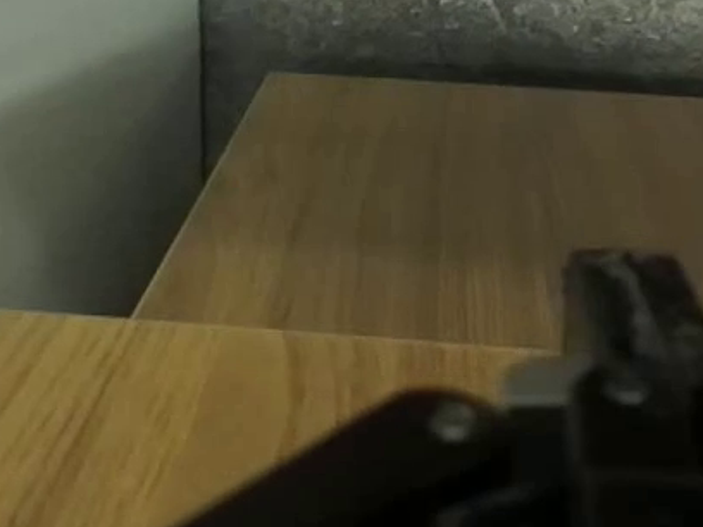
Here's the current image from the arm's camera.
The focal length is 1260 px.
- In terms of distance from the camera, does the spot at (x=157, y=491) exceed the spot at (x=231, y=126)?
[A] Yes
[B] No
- [B]
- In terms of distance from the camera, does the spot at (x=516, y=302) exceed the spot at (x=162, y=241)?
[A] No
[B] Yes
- [A]
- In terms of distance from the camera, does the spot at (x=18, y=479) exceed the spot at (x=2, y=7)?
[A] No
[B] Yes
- [A]
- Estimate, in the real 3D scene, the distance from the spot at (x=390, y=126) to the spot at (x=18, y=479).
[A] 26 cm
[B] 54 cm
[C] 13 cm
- [B]
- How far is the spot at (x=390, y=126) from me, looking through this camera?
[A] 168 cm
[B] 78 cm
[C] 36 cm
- [B]
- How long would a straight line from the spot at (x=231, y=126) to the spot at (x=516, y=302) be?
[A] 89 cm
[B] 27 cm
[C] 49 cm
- [C]
